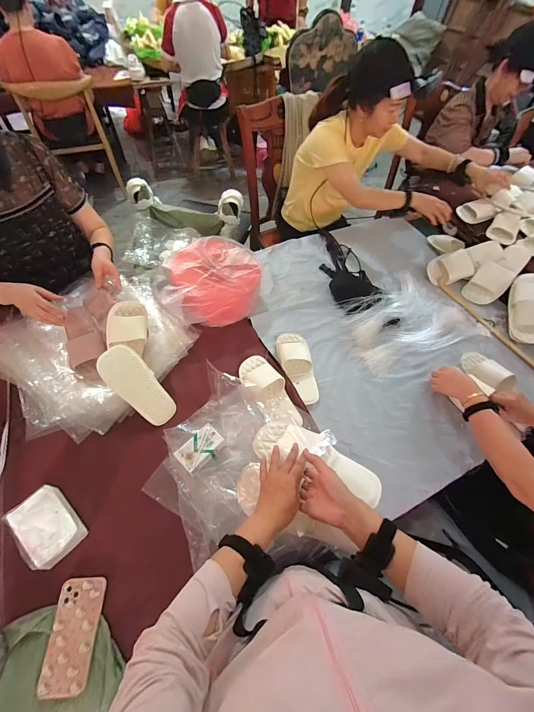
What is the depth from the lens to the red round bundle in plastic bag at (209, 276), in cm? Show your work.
Opposite edges: (157, 284), (260, 284)
True size across the view ≈ 33.3 cm
Size in the image = 260 − 157 = 103 px
Focal length ≈ 290 px
Distance from the camera = focal length × true size / size in the image = 290 × 33.3 / 103 = 93.8 cm
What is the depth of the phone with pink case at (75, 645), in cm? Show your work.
Opposite edges: (86, 577), (58, 699)
True size across the view ≈ 23.3 cm
Size in the image = √((86 − 58)² + (699 − 577)²) = 125 px
Distance from the camera = focal length × true size / size in the image = 290 × 23.3 / 125 = 54.1 cm
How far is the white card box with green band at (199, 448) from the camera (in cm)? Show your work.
Opposite edges: (182, 466), (217, 431)
True size across the view ≈ 12.3 cm
Size in the image = √((217 − 182)² + (466 − 431)²) = 49 px
Distance from the camera = focal length × true size / size in the image = 290 × 12.3 / 49 = 72.8 cm
